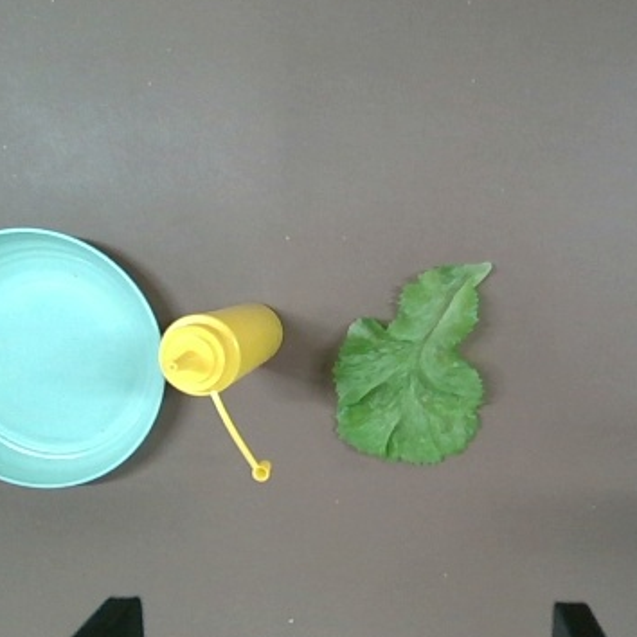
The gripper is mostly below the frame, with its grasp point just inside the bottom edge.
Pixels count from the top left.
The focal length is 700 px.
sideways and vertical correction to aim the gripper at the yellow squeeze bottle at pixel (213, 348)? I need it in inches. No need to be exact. 4 inches left and 2 inches up
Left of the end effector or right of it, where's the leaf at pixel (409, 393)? right
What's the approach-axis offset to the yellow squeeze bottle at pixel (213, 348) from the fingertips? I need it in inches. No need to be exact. approximately 9 inches
